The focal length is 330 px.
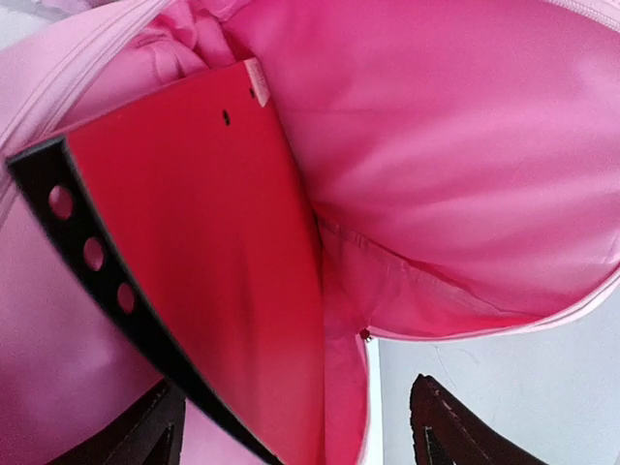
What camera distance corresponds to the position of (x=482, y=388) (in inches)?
19.37

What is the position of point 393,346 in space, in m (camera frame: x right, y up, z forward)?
(0.181, -0.236, 0.605)

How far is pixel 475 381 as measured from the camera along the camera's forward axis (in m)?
0.50

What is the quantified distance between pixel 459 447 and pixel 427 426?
20mm

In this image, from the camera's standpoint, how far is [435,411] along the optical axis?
0.07 metres

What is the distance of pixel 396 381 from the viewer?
589 millimetres

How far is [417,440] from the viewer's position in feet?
0.28

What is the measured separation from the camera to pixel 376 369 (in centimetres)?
58.6

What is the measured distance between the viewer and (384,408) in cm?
59.0

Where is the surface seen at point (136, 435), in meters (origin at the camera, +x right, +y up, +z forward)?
(-0.039, -0.049, 0.060)

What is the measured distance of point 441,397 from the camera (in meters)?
0.08

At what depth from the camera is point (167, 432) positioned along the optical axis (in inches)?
3.07

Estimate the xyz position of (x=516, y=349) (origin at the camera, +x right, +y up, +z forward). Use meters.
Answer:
(0.378, -0.216, 0.468)
